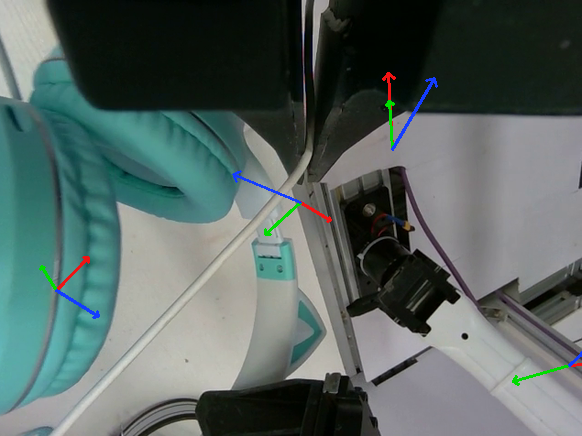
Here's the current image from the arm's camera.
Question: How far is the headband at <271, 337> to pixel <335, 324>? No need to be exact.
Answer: Best guess: 39 cm.

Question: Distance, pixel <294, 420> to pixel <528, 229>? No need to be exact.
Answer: That's roughly 68 cm.

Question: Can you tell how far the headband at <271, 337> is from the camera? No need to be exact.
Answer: Depth: 21 cm.

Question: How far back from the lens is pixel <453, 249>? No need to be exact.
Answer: Depth: 60 cm.

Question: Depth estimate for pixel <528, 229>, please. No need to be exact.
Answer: Roughly 67 cm from the viewpoint.

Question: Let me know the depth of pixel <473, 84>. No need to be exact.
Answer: It's roughly 3 cm from the lens.

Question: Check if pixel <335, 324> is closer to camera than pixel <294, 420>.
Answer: No

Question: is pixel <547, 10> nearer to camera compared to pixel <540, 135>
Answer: Yes

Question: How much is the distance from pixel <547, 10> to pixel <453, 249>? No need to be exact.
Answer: Roughly 63 cm.

